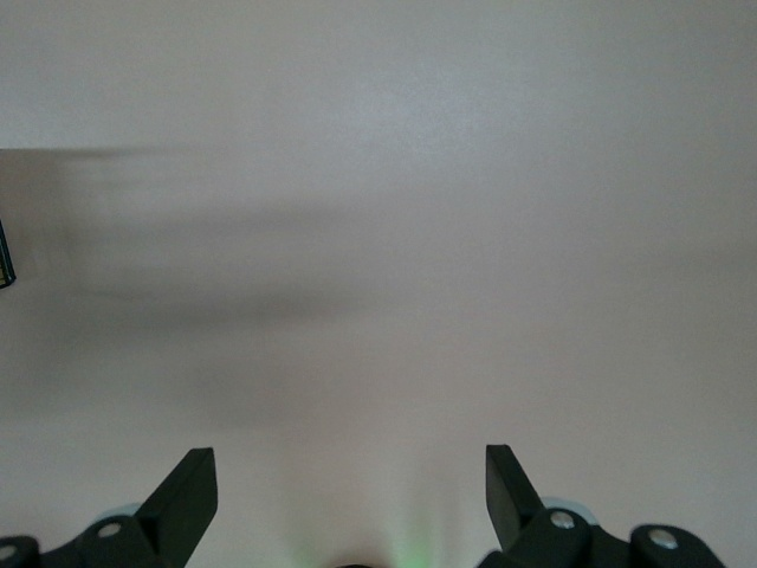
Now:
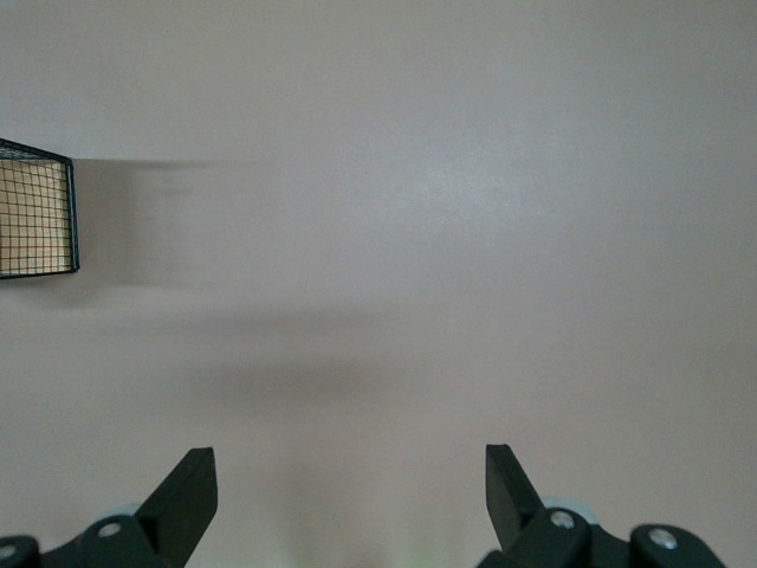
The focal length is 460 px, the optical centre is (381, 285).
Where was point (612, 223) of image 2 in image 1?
[612, 199]
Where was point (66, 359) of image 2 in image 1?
[18, 377]
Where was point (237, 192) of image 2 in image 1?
[192, 182]
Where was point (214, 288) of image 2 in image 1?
[178, 291]
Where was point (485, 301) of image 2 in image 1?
[477, 288]
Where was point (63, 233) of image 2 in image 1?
out of view
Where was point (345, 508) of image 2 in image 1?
[340, 499]
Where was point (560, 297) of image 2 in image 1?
[555, 280]
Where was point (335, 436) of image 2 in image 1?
[324, 433]
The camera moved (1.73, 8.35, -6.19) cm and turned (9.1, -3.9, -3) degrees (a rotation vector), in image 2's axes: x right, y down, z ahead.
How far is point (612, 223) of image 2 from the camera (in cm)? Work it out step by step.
Same point in image 1: (612, 199)
Lens distortion: small
Corrected for the turn = (612, 199) rotated by (-9.1, 3.9, 3) degrees = (651, 284)
Parallax in y = 284 − 223 = 61 px
Pixels from centre = 284 − 285 = -1 px
Depth = (focal length × move down − pixels from centre × move ahead) ÷ parallax = (460 × 8.35 − (-1) × (-6.19)) ÷ 61 = (3841 − 6.19) ÷ 61 = 3834.81 ÷ 61 = 62.9 cm
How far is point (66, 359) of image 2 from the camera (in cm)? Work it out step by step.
Same point in image 1: (18, 377)
Lens distortion: small
Corrected for the turn = (18, 377) rotated by (-9.1, 3.9, 3) degrees = (47, 431)
Parallax in y = 431 − 359 = 72 px
Pixels from centre = 431 − 285 = 146 px
Depth = (focal length × move down − pixels from centre × move ahead) ÷ parallax = (460 × 8.35 − 146 × (-6.19)) ÷ 72 = (3841 − (-903.74)) ÷ 72 = 4744.74 ÷ 72 = 65.9 cm
